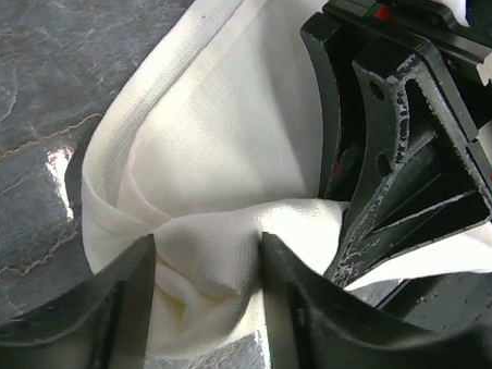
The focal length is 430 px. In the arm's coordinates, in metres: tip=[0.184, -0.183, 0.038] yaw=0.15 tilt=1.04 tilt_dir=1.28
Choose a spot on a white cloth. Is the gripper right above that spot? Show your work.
White cloth: at (204, 155)
Spot straight below the gripper: (207, 245)
Error right in the picture ~ 0.018 m
Error up in the picture ~ 0.035 m
Picture right, in the arm's axes = (cos(yaw), sin(yaw)) = (cos(0.15), sin(0.15)) = (0.989, 0.149)
Picture up, in the arm's axes = (-sin(yaw), cos(yaw)) = (-0.149, 0.989)
Move = error right * picture right + error up * picture up = 0.018 * (0.989, 0.149) + 0.035 * (-0.149, 0.989) = (0.013, 0.037) m
New position = tip + move = (0.184, -0.183) + (0.013, 0.037) = (0.197, -0.146) m
Length of the move = sqrt(0.013**2 + 0.037**2) = 0.039 m
Lined up (within 0.02 m)? 0.039 >= 0.02, so no
